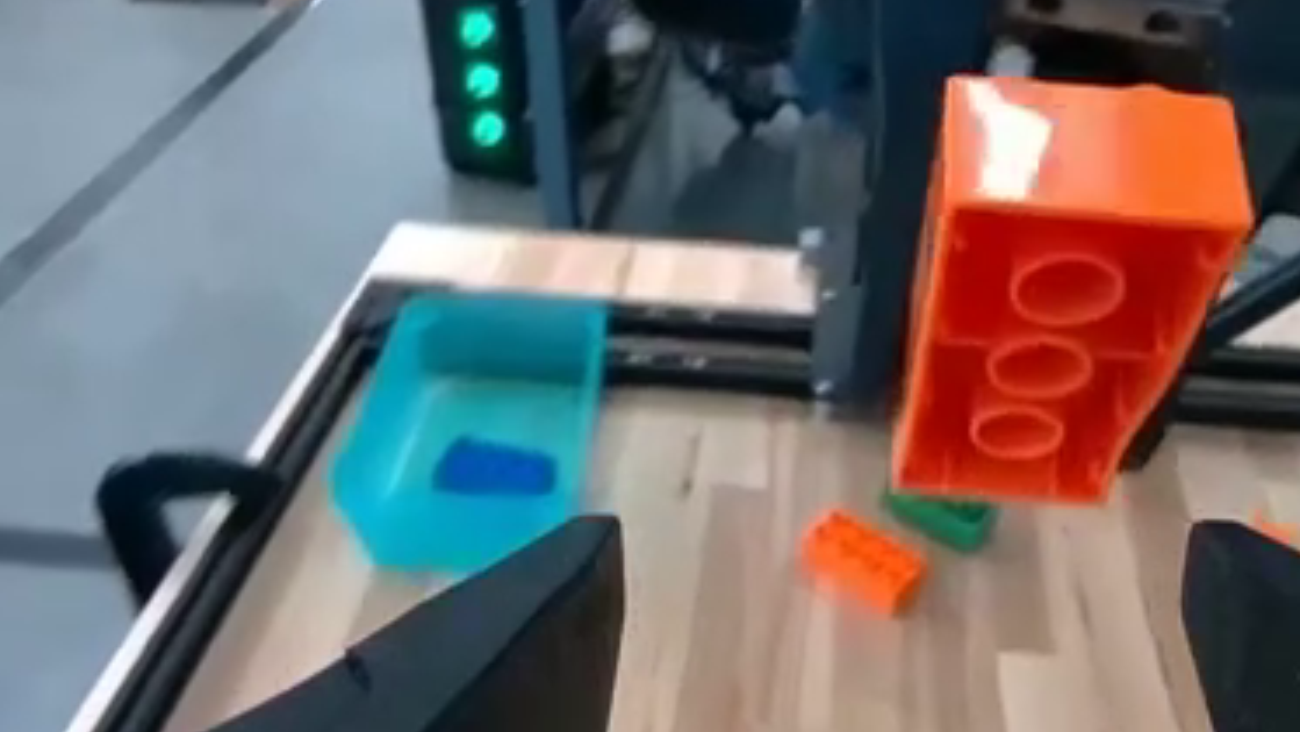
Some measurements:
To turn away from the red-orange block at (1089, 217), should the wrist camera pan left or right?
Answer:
Left
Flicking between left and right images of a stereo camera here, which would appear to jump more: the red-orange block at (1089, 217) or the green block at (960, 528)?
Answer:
The red-orange block
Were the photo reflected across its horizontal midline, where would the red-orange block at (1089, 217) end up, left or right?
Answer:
Right
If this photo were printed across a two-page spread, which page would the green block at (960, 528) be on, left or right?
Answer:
Right
